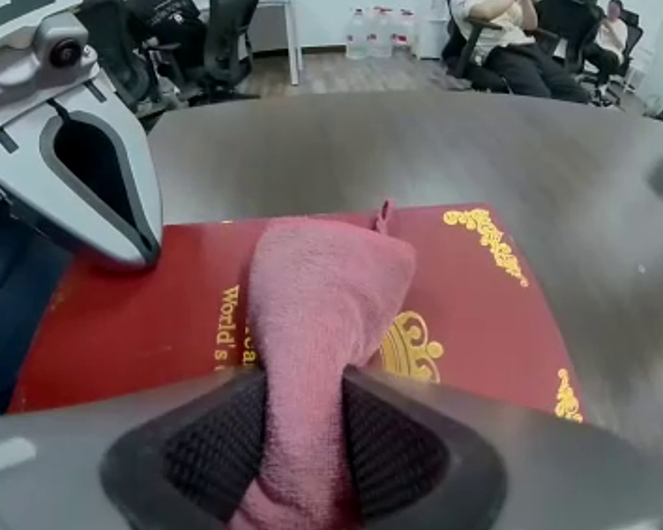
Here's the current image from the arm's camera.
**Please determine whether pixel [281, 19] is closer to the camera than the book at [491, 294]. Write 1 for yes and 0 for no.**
0

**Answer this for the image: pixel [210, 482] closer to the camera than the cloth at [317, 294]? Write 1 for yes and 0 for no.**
1

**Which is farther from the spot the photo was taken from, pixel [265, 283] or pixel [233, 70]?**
Pixel [233, 70].

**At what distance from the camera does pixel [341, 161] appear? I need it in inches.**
Approx. 10.7 in.

